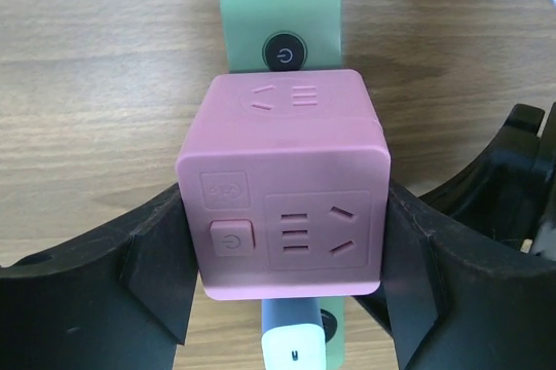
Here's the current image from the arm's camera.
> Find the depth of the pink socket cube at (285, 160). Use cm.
11.1cm
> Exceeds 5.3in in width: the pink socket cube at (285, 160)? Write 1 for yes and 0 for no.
0
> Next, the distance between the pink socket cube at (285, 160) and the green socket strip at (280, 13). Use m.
0.074m
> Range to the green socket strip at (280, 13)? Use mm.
160mm
